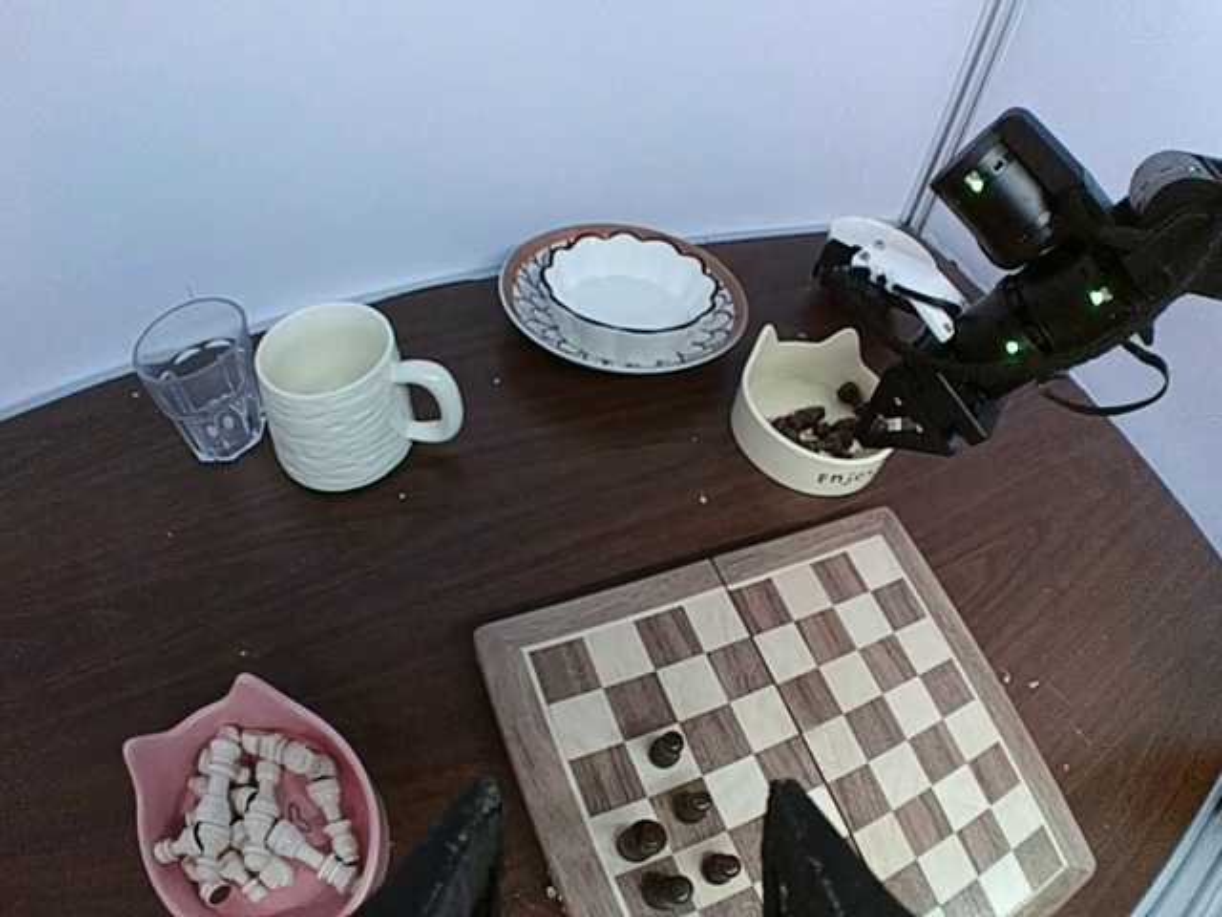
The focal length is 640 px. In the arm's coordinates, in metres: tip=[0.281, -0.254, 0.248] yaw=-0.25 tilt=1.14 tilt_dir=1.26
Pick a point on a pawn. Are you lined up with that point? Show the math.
Pawn: at (663, 893)
Going straight down, the gripper lands at: (569, 892)
Gap right in the image ≈ 0.042 m
Gap up in the image ≈ -0.001 m
Image right, in the arm's axes = (cos(yaw), sin(yaw)) = (cos(-0.25), sin(-0.25)) = (0.969, -0.247)
Image up, in the arm's axes = (-sin(yaw), cos(yaw)) = (0.247, 0.969)
Move = gap right × image right + gap up × image up = 0.042 × (0.969, -0.247) + (-0.001) × (0.247, 0.969) = (0.040, -0.011) m
New position = tip + move = (0.281, -0.254) + (0.040, -0.011) = (0.321, -0.265) m
Distance to move = √(0.040² + (-0.011)²) = 0.041 m
Lined up (within 0.02 m)? 0.041 ≥ 0.02, so no
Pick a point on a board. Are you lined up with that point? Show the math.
Board: at (808, 658)
Going straight down, the gripper lands at: (569, 892)
Gap right in the image ≈ 0.128 m
Gap up in the image ≈ 0.127 m
Image right, in the arm's axes = (cos(yaw), sin(yaw)) = (cos(-0.25), sin(-0.25)) = (0.969, -0.247)
Image up, in the arm's axes = (-sin(yaw), cos(yaw)) = (0.247, 0.969)
Move = gap right × image right + gap up × image up = 0.128 × (0.969, -0.247) + 0.127 × (0.247, 0.969) = (0.155, 0.091) m
New position = tip + move = (0.281, -0.254) + (0.155, 0.091) = (0.436, -0.163) m
Distance to move = √(0.155² + 0.091²) = 0.180 m
Lined up (within 0.02 m)? 0.180 ≥ 0.02, so no
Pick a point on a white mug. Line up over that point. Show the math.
White mug: at (340, 352)
Going straight down, the gripper lands at: (569, 892)
Gap right in the image ≈ -0.174 m
Gap up in the image ≈ 0.297 m
Image right, in the arm's axes = (cos(yaw), sin(yaw)) = (cos(-0.25), sin(-0.25)) = (0.969, -0.247)
Image up, in the arm's axes = (-sin(yaw), cos(yaw)) = (0.247, 0.969)
Move = gap right × image right + gap up × image up = -0.174 × (0.969, -0.247) + 0.297 × (0.247, 0.969) = (-0.095, 0.331) m
New position = tip + move = (0.281, -0.254) + (-0.095, 0.331) = (0.186, 0.077) m
Distance to move = √((-0.095)² + 0.331²) = 0.344 m
Lined up before the move (within 0.02 m)? 0.344 ≥ 0.02, so no
